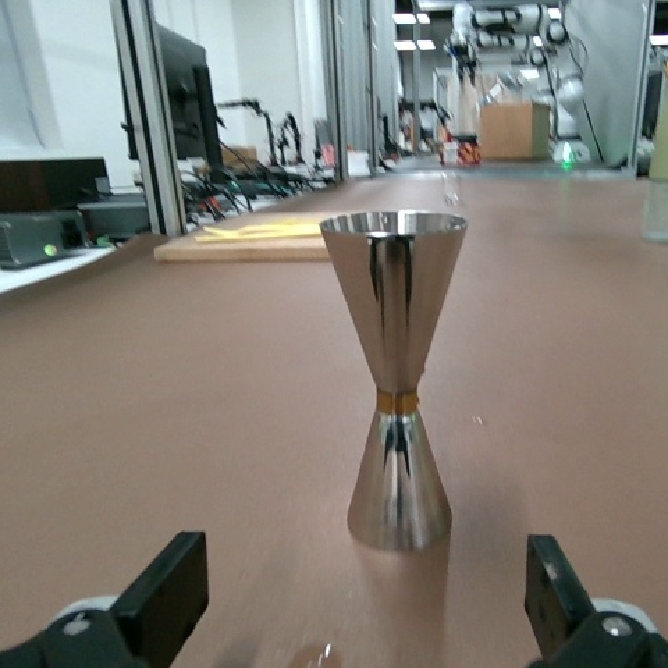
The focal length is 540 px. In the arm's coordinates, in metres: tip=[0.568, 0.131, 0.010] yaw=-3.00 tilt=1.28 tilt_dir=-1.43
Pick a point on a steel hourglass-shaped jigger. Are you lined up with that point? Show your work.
Steel hourglass-shaped jigger: at (398, 383)
Going straight down, the gripper lands at: (374, 599)
Error right in the picture: about 0.011 m
Error up in the picture: about 0.036 m
Picture right, in the arm's axes = (cos(yaw), sin(yaw)) = (cos(-3.00), sin(-3.00)) = (-0.990, -0.141)
Picture up, in the arm's axes = (-sin(yaw), cos(yaw)) = (0.141, -0.990)
Move = error right * picture right + error up * picture up = 0.011 * (-0.990, -0.141) + 0.036 * (0.141, -0.990) = (-0.006, -0.037) m
New position = tip + move = (0.568, 0.131) + (-0.006, -0.037) = (0.562, 0.094) m
Length of the move = sqrt((-0.006)^2 + (-0.037)^2) = 0.037 m
Lined up (within 0.02 m)? 0.037 >= 0.02, so no
